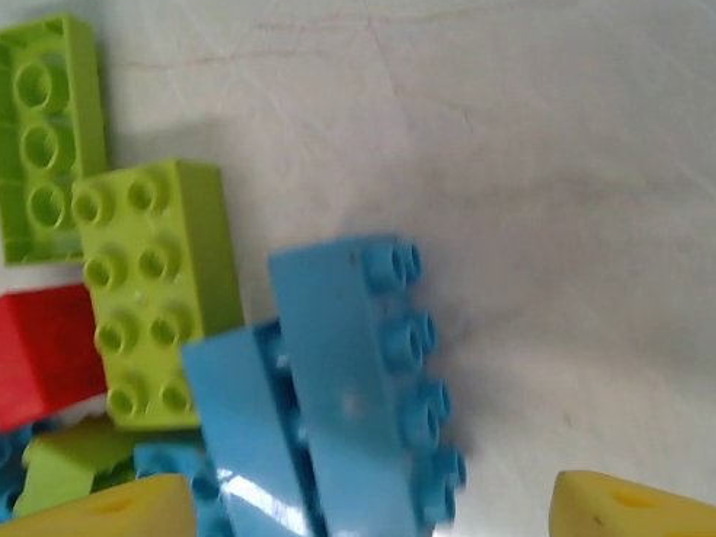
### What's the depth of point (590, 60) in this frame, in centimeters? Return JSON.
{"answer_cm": 12.0}

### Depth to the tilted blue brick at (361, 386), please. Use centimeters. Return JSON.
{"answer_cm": 10.8}

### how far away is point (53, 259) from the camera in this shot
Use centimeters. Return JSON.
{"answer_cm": 15.5}

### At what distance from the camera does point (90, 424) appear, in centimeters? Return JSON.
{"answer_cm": 15.5}

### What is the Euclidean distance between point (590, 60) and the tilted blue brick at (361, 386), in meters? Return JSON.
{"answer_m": 0.083}

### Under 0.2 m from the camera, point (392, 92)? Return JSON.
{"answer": true}

